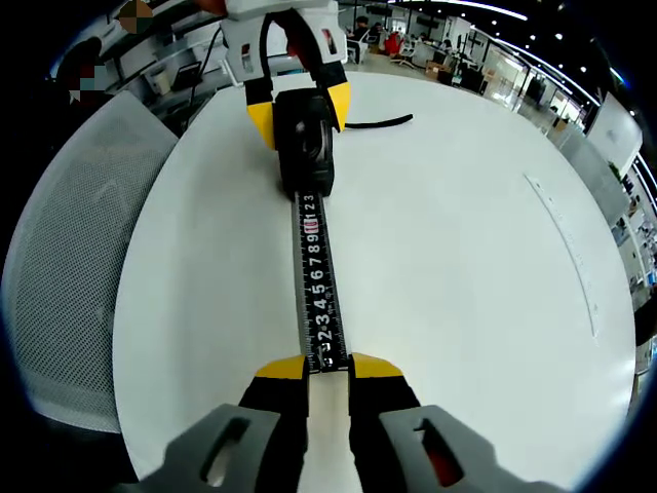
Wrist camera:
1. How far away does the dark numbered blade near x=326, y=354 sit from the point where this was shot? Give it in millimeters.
Around 112mm
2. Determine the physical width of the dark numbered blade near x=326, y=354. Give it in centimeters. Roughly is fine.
Around 2cm
